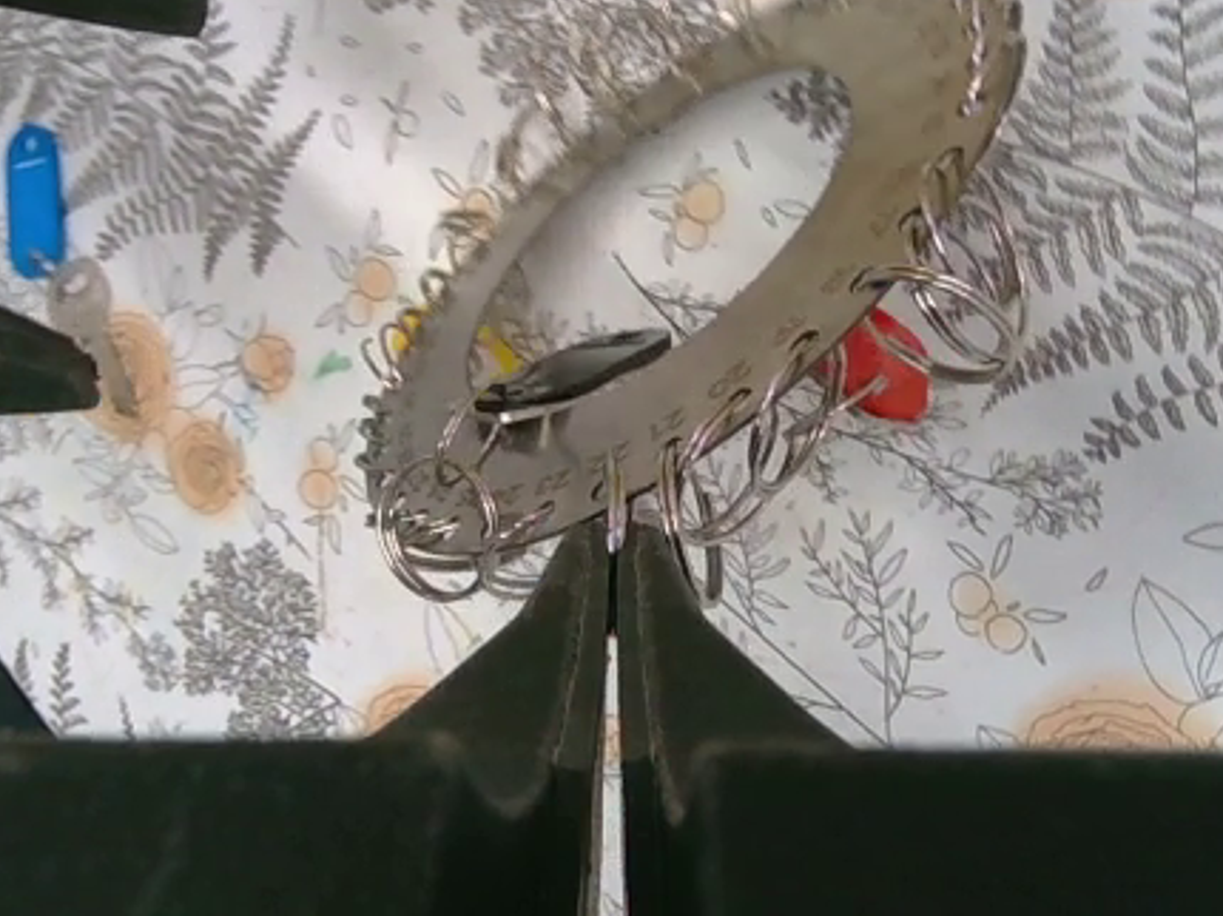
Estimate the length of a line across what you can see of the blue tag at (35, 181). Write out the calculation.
Actual size ≈ 4.8 cm
Endpoints: (35, 126), (35, 277)
Size in pixels = 277 − 126 = 151 px
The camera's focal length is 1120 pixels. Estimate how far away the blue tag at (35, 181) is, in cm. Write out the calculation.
Depth = focal length × actual size ÷ size in pixels = 1120 × 4.8 ÷ 151 = 35.6 cm
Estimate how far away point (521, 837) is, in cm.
4.3
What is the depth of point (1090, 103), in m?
0.222
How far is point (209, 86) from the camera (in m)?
0.319
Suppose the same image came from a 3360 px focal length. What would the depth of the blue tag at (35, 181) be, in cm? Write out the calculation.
Depth = focal length × actual size ÷ size in pixels = 3360 × 4.8 ÷ 151 = 106.8 cm
